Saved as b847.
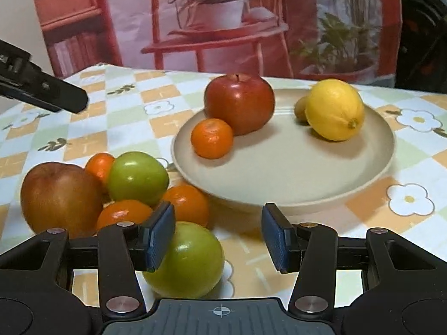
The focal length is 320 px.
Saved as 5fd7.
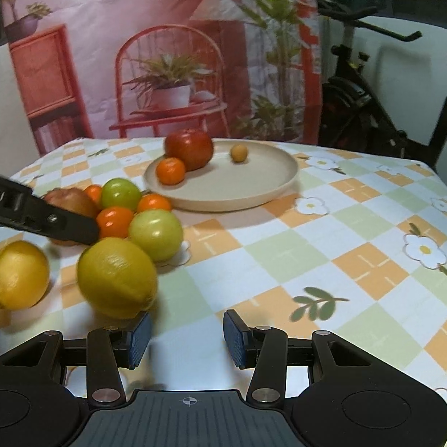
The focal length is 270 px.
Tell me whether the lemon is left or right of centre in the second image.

left

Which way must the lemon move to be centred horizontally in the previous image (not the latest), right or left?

left

